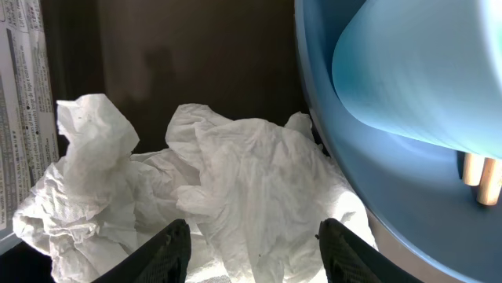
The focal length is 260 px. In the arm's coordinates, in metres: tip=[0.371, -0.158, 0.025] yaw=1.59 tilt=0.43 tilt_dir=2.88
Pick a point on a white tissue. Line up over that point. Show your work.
White tissue: at (212, 171)
Where the gripper would land: (248, 224)
Offset right in the image ≈ -0.015 m
Offset up in the image ≈ 0.021 m
Image right, in the arm's axes = (cos(yaw), sin(yaw)) = (cos(1.59), sin(1.59)) = (-0.019, 1.000)
Image up, in the arm's axes = (-sin(yaw), cos(yaw)) = (-1.000, -0.019)
Move = offset right * image right + offset up * image up = -0.015 * (-0.019, 1.000) + 0.021 * (-1.000, -0.019) = (-0.021, -0.015) m
New position = tip + move = (0.371, -0.158) + (-0.021, -0.015) = (0.350, -0.173) m
Length of the move = sqrt((-0.021)^2 + (-0.015)^2) = 0.026 m
Lined up already (within 0.02 m)? 0.026 >= 0.02, so no
